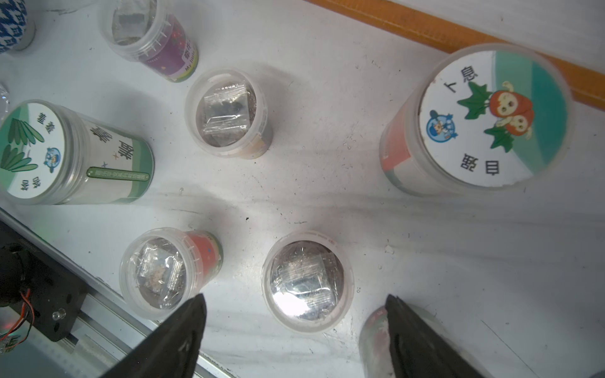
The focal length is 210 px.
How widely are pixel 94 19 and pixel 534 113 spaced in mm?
458

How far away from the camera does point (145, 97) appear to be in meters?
0.257

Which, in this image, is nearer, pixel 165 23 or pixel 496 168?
pixel 496 168

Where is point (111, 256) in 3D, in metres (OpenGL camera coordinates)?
(-0.219, -0.076, -0.254)

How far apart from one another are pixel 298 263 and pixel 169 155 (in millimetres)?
196

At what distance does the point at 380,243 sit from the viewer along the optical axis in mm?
207

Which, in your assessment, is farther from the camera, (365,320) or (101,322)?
(101,322)

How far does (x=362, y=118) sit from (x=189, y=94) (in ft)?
0.531

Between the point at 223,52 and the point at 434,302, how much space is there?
327mm

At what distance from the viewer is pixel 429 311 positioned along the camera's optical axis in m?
0.197

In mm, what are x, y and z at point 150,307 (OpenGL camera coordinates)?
(-120, -93, -178)

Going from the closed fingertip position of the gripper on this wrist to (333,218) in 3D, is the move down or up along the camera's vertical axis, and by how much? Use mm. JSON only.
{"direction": "up", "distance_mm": 23}

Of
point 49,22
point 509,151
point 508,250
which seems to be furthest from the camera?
point 49,22

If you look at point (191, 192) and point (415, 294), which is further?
point (191, 192)

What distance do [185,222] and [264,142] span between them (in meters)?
0.127

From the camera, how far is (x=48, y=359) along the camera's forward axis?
26.0 cm

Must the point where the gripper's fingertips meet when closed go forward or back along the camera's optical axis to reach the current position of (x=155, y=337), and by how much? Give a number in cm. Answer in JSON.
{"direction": "back", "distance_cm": 2.6}

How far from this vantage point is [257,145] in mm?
196

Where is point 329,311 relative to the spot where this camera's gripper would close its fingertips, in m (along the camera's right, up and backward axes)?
(0.025, -0.032, -0.057)

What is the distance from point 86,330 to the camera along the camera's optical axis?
0.254 m

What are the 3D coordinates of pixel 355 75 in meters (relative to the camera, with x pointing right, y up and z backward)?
(0.064, 0.109, -0.218)

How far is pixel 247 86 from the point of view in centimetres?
17.1

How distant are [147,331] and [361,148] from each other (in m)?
0.305

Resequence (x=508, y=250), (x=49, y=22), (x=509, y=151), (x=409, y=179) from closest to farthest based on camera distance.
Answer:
(x=509, y=151) < (x=409, y=179) < (x=508, y=250) < (x=49, y=22)

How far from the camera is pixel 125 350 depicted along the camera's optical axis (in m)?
0.246

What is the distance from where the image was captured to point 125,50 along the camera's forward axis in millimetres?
192

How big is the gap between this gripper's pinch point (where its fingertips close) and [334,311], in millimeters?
71
